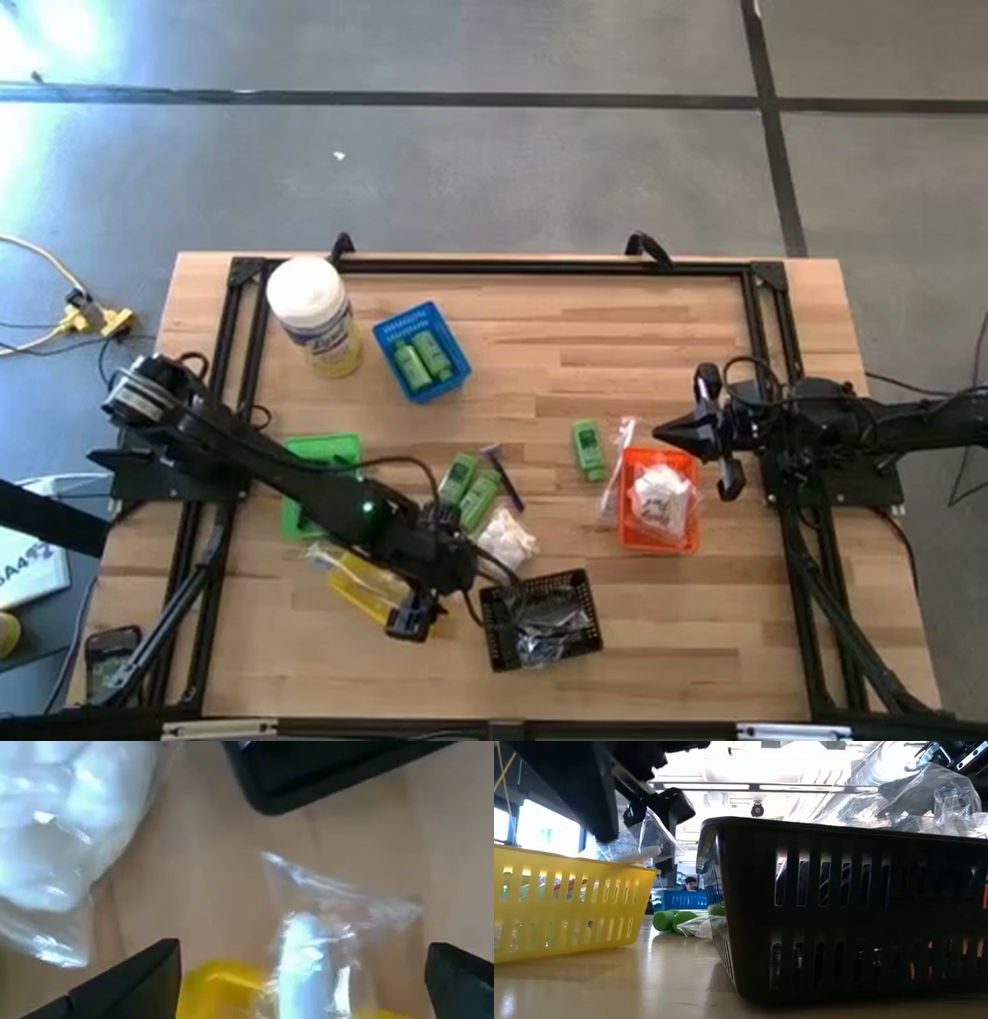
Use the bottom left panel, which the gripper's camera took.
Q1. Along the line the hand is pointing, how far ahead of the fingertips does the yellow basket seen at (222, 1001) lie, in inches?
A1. 1.3 in

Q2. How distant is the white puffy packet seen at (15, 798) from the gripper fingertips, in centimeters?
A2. 10.3 cm

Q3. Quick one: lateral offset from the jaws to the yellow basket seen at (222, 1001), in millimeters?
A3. 25 mm to the left

